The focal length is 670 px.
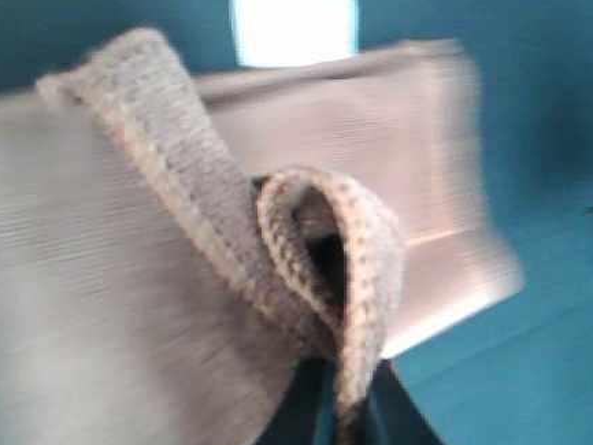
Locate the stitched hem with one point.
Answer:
(318, 262)

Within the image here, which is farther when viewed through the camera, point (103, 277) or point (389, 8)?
point (389, 8)

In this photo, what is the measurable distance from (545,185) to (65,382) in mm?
221

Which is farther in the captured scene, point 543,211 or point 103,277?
point 543,211

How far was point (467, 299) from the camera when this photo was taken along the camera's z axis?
11.44 inches

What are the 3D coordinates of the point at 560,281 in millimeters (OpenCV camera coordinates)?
(126, 28, 317)

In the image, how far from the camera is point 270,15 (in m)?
0.244

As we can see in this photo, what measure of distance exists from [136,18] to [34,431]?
0.132 meters

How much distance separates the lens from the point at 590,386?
0.329m

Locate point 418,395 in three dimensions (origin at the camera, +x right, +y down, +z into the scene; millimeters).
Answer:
(51, 72, 279)

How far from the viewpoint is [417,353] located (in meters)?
0.279

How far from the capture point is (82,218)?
0.215 meters

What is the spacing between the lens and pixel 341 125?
255 mm

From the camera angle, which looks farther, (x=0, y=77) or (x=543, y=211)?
(x=543, y=211)

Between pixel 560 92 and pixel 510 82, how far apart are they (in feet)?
0.106

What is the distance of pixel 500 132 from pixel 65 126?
18.2 centimetres

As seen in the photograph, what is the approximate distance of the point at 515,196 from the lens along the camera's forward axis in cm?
30.2

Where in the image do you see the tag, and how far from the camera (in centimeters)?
(296, 28), 24.8 centimeters

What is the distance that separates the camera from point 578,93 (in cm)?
31.8
